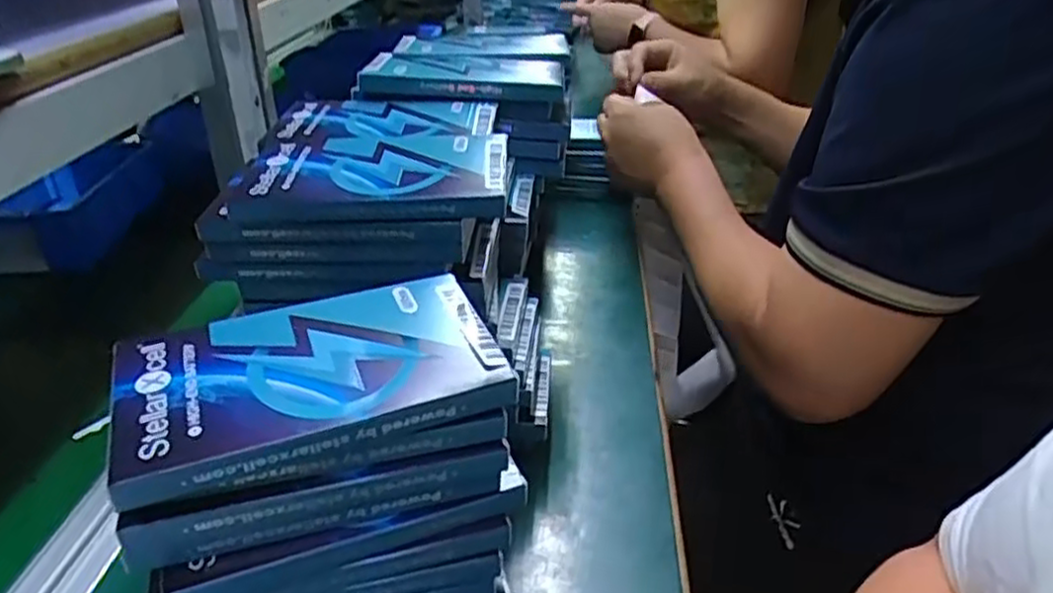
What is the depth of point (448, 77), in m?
0.492
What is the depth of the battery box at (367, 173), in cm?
38.6
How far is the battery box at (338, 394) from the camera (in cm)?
27.2
